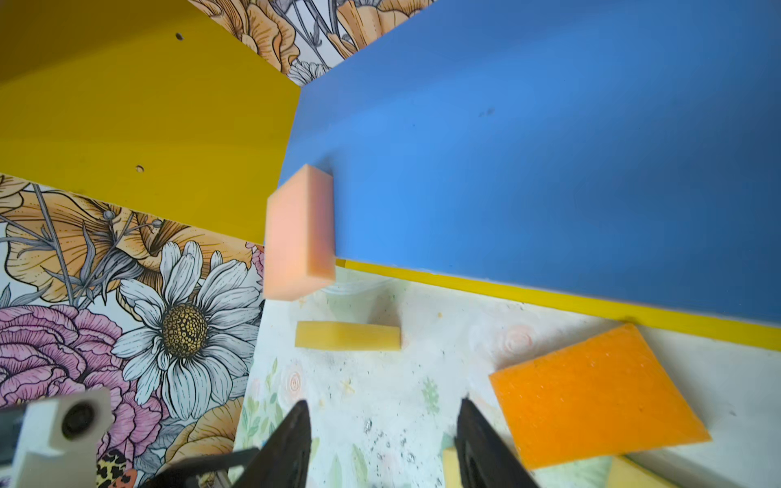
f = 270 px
Q1. If the gripper stays put, must the peach-pink rectangular foam sponge near (299, 268) move to the right to align with it? Return JSON.
A1. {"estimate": true}

Q2. Is the yellow foam sponge near (329, 336) sitting left or right of the orange sponge near (592, 400) in the photo? Return JSON.
A2. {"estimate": "left"}

Q3. On the screen, to get to the peach-pink rectangular foam sponge near (299, 268), which vertical direction does the orange sponge near (592, 400) need to take? Return JSON.
A3. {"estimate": "up"}

